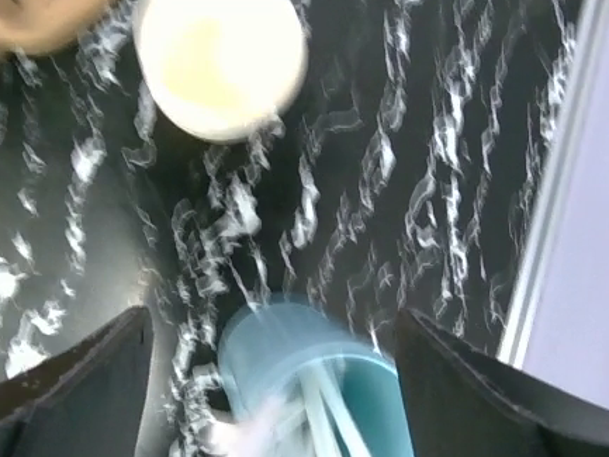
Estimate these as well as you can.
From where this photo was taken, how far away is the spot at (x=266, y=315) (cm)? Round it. 43
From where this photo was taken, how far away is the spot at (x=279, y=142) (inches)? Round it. 18
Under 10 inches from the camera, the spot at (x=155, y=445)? No.
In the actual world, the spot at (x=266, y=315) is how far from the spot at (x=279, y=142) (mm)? 140
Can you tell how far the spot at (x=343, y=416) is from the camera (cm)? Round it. 36
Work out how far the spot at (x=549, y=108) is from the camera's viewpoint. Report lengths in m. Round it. 0.51
